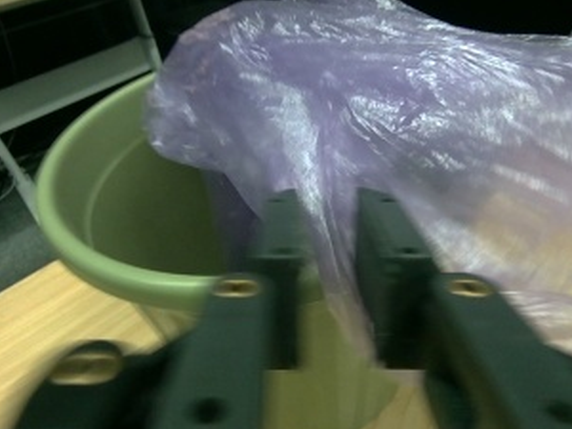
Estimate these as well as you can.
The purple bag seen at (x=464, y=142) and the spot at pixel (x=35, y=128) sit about 2.156 m from each other.
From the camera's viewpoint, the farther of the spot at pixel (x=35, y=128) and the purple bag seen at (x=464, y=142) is the spot at pixel (x=35, y=128).
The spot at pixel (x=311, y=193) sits 0.104 m from the camera.
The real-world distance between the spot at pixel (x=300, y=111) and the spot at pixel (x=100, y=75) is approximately 1.983 m.
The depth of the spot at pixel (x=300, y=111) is 0.127 m.
